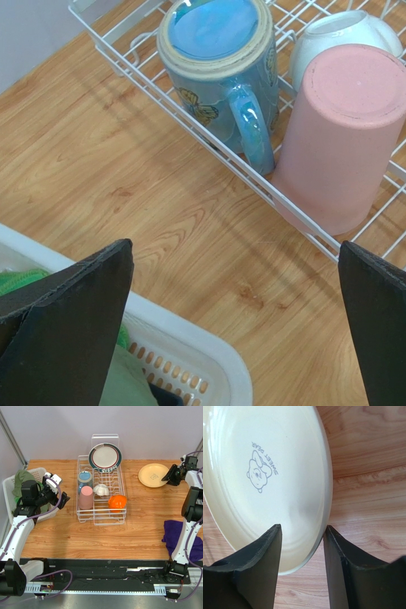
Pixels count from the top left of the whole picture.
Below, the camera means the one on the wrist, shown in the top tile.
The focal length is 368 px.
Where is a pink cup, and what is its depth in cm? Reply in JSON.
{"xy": [346, 127], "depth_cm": 19.6}
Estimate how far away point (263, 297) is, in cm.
34.6
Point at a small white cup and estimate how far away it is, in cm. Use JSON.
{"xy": [341, 34], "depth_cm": 28.9}
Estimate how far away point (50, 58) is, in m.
0.49
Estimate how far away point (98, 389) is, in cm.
11.5
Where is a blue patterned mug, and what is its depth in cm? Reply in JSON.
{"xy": [219, 51], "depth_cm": 24.5}
